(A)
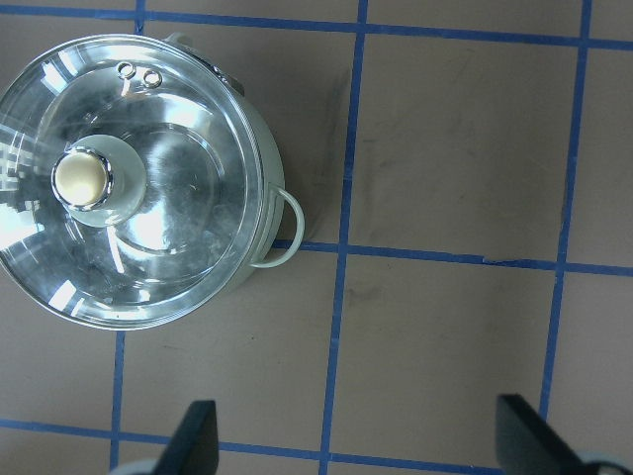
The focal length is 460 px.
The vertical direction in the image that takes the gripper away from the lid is down.
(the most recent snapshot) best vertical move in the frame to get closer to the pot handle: up
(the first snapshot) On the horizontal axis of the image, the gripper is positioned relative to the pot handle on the right.
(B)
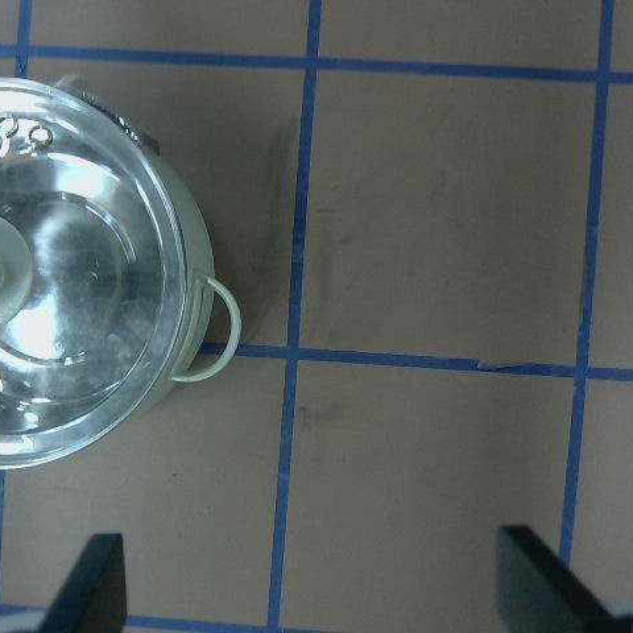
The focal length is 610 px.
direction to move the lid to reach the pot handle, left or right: right
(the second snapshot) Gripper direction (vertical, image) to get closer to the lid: up.
